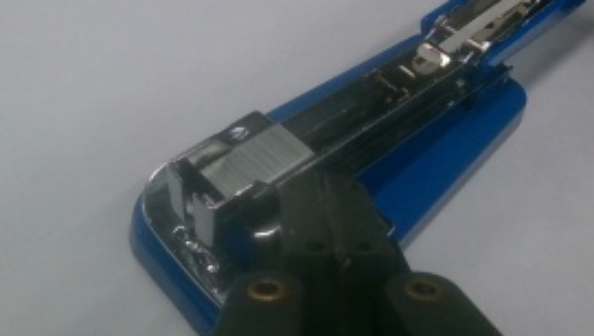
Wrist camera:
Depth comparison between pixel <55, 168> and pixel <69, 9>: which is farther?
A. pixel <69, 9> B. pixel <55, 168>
A
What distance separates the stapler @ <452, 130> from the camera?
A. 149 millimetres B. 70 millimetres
A
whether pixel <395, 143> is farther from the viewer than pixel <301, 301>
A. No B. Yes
B
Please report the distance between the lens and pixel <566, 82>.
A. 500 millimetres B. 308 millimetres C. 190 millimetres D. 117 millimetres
C
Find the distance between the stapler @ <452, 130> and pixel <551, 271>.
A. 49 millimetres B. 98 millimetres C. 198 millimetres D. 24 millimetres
A
